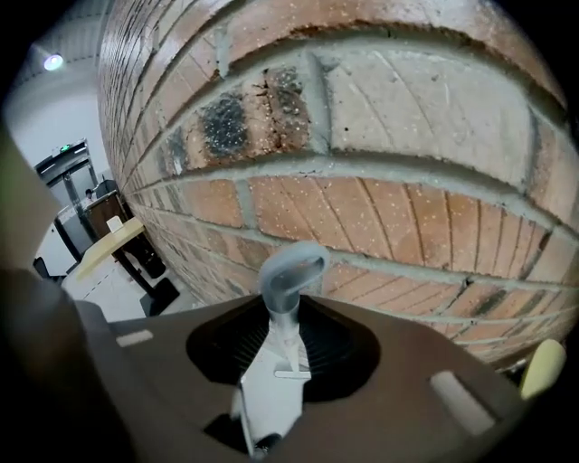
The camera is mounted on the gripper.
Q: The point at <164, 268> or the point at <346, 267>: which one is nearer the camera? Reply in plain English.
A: The point at <346, 267>, by the look of it.
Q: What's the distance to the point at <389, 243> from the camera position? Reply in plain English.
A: It's roughly 2.8 inches from the lens.
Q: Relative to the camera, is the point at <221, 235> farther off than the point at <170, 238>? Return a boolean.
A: False
